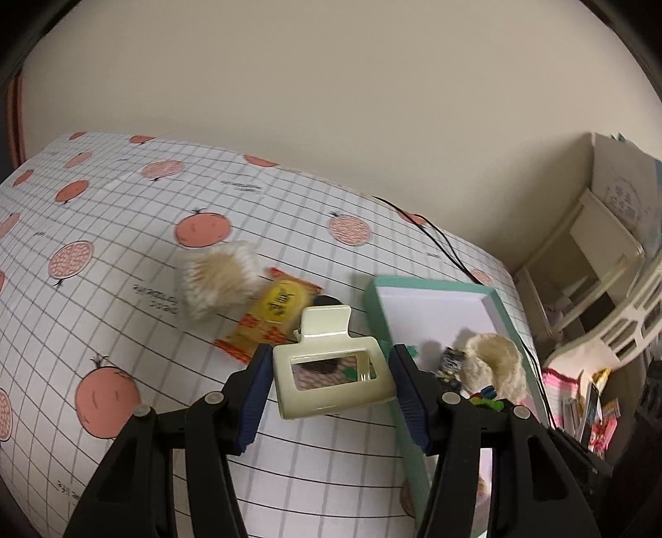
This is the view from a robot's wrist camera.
[request] Pick the farther one: the point at 269,211 or the point at 174,247.
[reply] The point at 269,211.
[request] distance camera the point at 269,370
(in mm)
[reply] Roughly 103 millimetres.
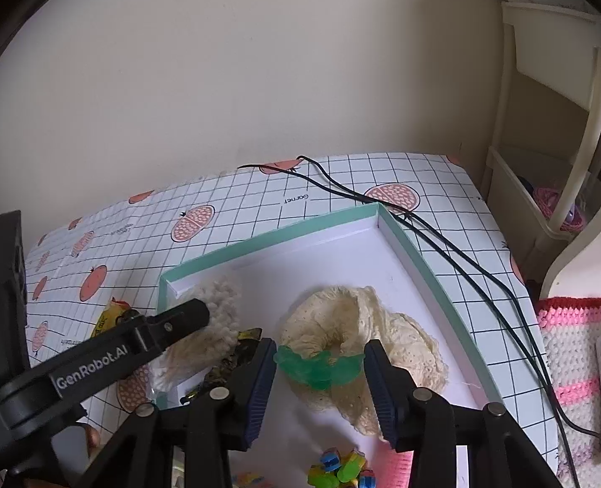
[request] Pick the farther one: the point at 450,268 or the point at 183,110.
[reply] The point at 183,110.
[request] distance camera the point at 402,208
(in mm)
[reply] Roughly 270 millimetres.
